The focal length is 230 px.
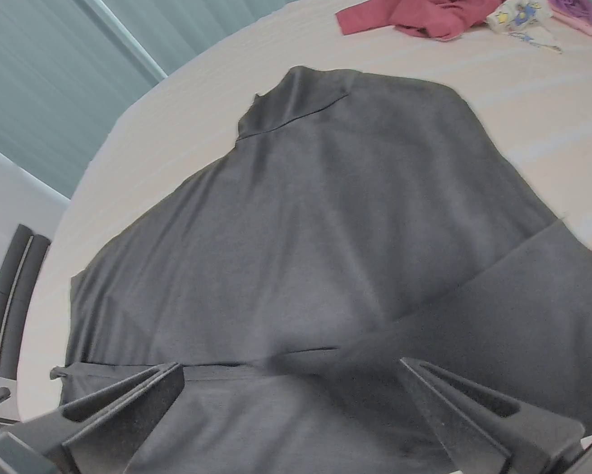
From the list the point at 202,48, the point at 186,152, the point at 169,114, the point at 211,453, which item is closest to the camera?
the point at 211,453

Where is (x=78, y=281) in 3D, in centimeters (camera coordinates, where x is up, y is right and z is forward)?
(-7.2, -37.0, 29.8)

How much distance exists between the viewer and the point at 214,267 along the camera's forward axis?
0.677 ft

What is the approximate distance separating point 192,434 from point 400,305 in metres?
0.18

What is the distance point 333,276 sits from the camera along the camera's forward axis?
16.0 centimetres

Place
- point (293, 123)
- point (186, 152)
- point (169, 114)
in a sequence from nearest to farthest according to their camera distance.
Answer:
1. point (293, 123)
2. point (186, 152)
3. point (169, 114)

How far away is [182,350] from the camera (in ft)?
0.57

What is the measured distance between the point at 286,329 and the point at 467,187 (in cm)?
16.6

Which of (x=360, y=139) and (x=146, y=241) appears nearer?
(x=360, y=139)

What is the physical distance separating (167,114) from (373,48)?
0.54 meters

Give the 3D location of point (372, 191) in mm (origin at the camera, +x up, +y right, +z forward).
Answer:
(36, 60, 179)

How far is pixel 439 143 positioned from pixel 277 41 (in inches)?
21.72

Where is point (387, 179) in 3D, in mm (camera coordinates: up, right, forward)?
(46, 73, 178)

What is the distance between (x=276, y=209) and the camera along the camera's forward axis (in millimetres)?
208

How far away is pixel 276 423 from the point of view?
123mm

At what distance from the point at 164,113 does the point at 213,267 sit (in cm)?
62.4

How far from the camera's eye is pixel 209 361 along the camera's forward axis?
163 millimetres

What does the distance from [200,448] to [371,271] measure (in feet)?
0.60

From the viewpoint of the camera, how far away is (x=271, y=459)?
0.11 meters

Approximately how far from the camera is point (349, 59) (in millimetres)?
307

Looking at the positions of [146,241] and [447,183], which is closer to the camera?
[447,183]

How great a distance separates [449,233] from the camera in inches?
5.58

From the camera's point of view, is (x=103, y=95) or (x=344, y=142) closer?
(x=344, y=142)
